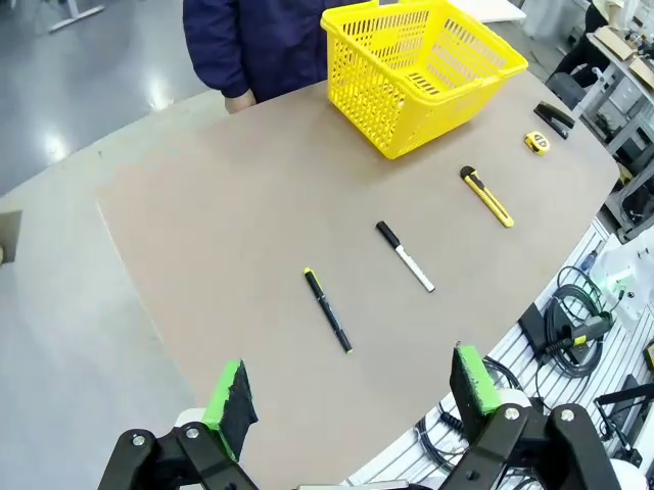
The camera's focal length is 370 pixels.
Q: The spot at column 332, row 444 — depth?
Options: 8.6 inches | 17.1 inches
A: 17.1 inches
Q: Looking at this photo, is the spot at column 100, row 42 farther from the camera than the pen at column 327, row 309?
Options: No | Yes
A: Yes
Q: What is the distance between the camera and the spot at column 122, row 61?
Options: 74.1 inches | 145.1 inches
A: 74.1 inches
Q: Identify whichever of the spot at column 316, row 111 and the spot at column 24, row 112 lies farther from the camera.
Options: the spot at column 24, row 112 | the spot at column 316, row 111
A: the spot at column 24, row 112
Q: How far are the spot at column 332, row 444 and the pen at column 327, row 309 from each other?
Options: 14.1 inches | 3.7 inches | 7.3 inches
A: 7.3 inches
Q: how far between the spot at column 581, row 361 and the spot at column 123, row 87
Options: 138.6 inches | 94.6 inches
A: 94.6 inches
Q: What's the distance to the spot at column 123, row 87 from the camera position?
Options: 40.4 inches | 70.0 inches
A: 70.0 inches
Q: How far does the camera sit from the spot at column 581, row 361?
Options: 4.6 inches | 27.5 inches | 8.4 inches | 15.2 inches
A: 27.5 inches
